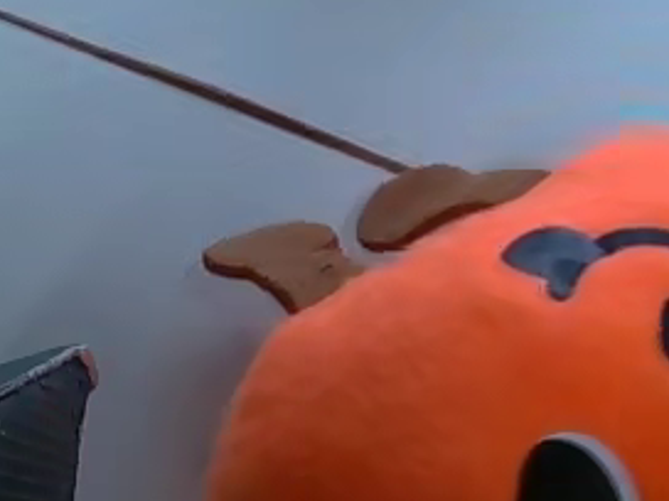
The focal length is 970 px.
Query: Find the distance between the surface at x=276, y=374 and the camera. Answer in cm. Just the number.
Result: 9.4
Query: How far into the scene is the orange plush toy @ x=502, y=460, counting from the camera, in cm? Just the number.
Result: 9.1
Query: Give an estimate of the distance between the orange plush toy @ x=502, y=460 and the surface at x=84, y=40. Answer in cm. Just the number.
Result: 10.5
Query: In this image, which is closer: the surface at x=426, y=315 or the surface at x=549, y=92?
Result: surface at x=426, y=315
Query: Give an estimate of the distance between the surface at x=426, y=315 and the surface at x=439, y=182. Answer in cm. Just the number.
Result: 5.2
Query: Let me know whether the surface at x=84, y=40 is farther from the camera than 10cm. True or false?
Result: True.
